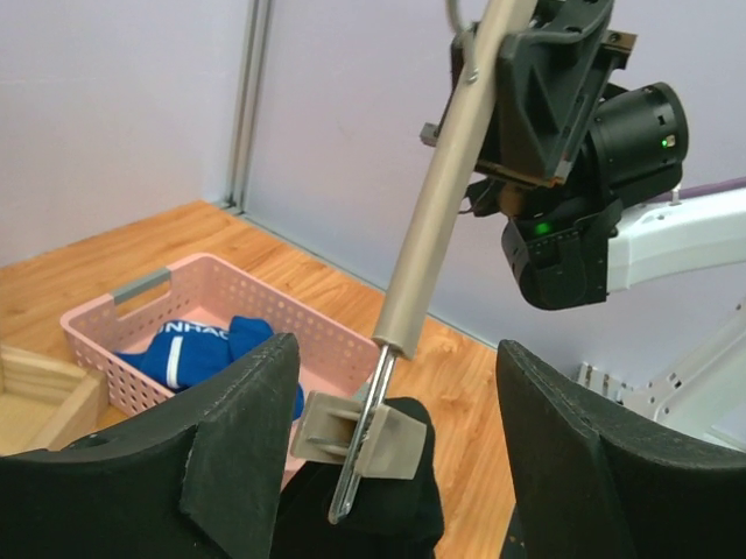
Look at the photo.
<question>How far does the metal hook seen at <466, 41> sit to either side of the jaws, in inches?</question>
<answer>0.9in right.</answer>
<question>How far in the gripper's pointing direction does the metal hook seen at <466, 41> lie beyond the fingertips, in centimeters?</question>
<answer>10.1cm.</answer>
